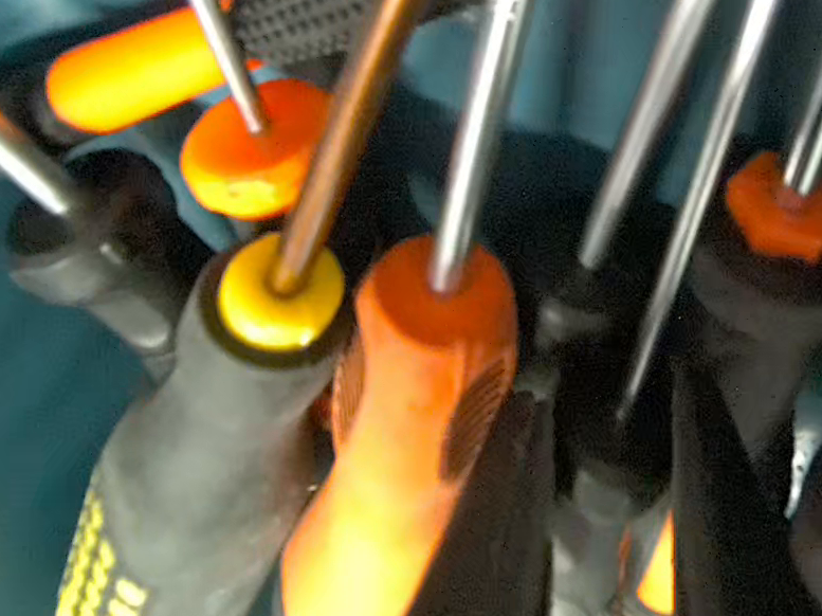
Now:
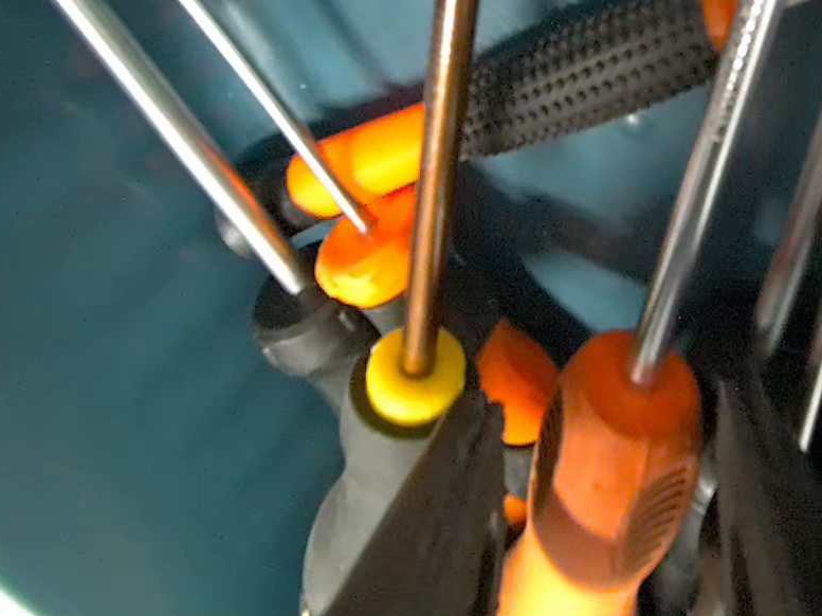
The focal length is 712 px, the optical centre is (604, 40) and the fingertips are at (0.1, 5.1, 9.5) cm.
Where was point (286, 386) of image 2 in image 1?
[62, 317]
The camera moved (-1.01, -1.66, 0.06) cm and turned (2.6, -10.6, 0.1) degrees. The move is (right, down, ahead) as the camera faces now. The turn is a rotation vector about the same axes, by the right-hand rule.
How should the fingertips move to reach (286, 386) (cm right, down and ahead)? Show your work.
Match in image 1: (62, 317)
Lens distortion: small, but non-square pixels can throw off triangulation
Depth by eye ~ 13.5 cm
Right of the camera ~ -6.0 cm
Down from the camera ~ 6.1 cm
Offset = (right, down, depth) - fingertips = (-6.0, 6.1, 13.5) - (0.1, 5.1, 9.5) = (-6.1, 1.0, 4.0) cm
Would the fingertips close on that exact spot? no
